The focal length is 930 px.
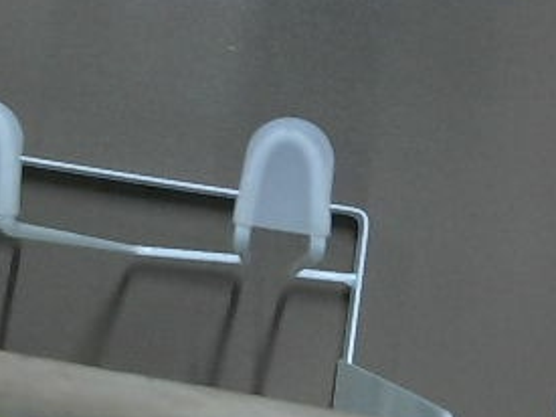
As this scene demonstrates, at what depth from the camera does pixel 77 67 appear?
0.362 m

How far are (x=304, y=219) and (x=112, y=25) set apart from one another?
19.2 centimetres

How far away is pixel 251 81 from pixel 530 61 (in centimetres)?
11.0

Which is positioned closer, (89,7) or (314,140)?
(314,140)

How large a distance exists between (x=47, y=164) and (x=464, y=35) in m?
0.171

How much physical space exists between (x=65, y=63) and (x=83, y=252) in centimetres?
7.5

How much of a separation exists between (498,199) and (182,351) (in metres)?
0.135

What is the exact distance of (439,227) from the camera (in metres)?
0.365

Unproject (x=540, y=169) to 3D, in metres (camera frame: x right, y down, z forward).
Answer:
(0.101, -0.015, 0.371)

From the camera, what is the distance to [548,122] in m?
0.373

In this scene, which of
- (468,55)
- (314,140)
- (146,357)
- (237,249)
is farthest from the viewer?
(468,55)

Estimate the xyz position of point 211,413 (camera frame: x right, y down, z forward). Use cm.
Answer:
(-1.3, 4.0, 18.0)

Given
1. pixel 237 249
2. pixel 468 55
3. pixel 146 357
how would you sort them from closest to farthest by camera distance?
pixel 237 249 < pixel 146 357 < pixel 468 55

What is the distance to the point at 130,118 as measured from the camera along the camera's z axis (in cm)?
36.1

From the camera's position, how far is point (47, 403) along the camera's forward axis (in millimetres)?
178

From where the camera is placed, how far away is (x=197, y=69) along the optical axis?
1.199 feet

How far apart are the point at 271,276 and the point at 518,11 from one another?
144 mm

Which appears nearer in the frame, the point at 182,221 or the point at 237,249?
the point at 237,249

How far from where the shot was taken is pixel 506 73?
374 millimetres

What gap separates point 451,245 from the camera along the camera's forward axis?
1.197 ft

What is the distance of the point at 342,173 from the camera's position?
0.365 m

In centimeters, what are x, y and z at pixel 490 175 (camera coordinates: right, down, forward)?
(8.2, -1.3, 36.9)
